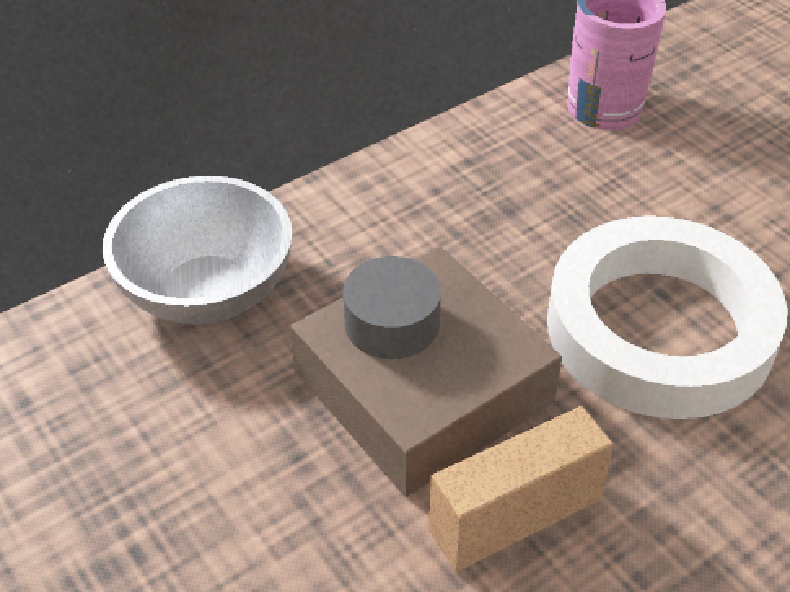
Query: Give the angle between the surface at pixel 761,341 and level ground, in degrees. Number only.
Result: 0
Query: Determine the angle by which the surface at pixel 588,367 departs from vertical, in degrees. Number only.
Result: 0
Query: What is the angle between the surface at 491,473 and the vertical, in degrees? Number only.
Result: 90
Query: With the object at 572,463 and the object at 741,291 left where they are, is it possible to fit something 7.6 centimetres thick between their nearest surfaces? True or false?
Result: false
